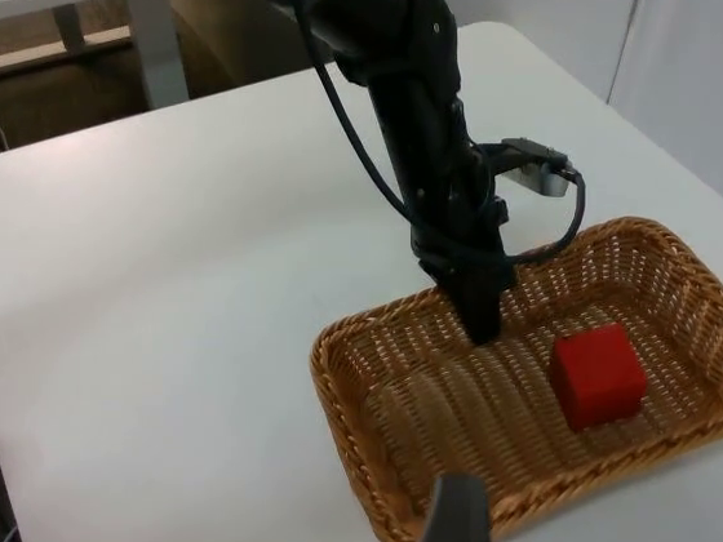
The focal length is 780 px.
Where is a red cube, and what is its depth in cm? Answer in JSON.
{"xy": [595, 372], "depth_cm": 57.0}
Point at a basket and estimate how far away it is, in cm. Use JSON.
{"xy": [424, 404], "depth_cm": 60.8}
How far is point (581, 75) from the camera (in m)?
0.933
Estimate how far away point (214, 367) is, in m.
0.633
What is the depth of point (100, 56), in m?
2.229
